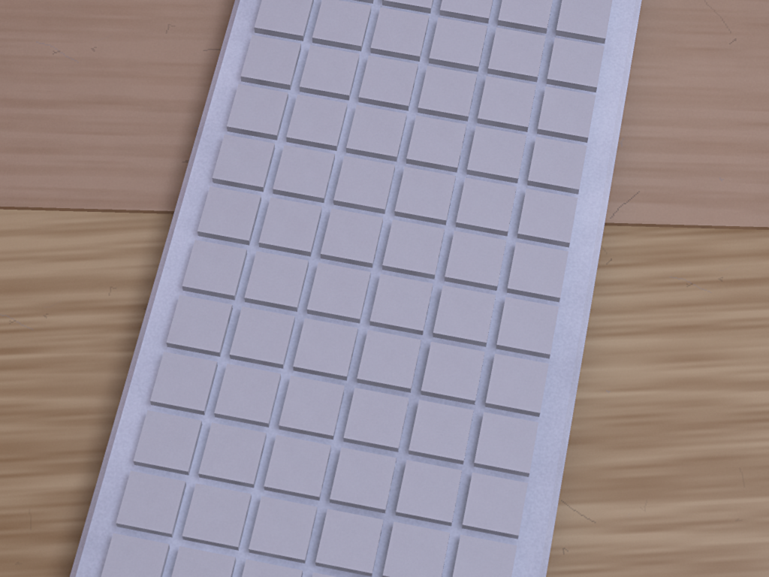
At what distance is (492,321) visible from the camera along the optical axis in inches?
22.10

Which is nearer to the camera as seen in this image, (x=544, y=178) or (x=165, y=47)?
(x=544, y=178)

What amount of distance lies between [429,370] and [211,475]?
7.0 centimetres

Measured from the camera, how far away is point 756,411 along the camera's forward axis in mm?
567

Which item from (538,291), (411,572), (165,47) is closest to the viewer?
(411,572)

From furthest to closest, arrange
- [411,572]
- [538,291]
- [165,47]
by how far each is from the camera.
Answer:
[165,47]
[538,291]
[411,572]

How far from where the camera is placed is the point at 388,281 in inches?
22.18

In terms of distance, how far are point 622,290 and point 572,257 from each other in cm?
2.4

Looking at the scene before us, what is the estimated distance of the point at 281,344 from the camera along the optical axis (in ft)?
1.815

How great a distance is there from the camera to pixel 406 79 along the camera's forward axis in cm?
59.6

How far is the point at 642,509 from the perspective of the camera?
1.810 feet

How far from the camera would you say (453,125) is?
58.9cm

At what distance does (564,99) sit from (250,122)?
9.9 cm

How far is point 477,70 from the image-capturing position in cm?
60.1

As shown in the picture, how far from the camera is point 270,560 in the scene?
1.726ft

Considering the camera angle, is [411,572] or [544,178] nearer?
[411,572]

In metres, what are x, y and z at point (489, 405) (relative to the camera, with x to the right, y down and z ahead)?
(0.030, 0.034, 0.547)

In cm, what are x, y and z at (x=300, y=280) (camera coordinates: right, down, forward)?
(-2.5, -0.2, 56.3)

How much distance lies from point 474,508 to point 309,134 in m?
0.132

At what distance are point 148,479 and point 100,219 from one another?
0.325 ft

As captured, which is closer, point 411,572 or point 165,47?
point 411,572

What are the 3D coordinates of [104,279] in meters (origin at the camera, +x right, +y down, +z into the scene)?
(-0.087, -0.003, 0.583)
